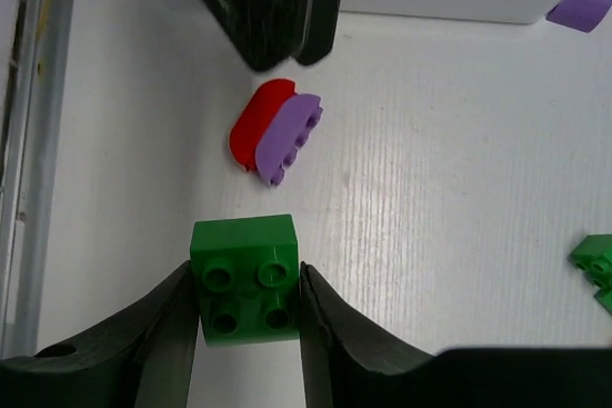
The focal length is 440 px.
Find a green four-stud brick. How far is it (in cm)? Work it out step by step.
Position in the image: (244, 278)
Edge pixels: (240, 218), (251, 343)
Apparent span = √((251 − 240)² + (343 − 218)²) = 125 px
Actual span ≈ 3.9 cm
Depth = focal length × actual span / apparent span = 440 × 3.9 / 125 = 13.7 cm
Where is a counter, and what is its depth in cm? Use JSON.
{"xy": [447, 230], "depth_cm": 30.2}
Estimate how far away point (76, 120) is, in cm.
31.4
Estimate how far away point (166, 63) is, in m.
0.315
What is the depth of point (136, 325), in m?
0.092
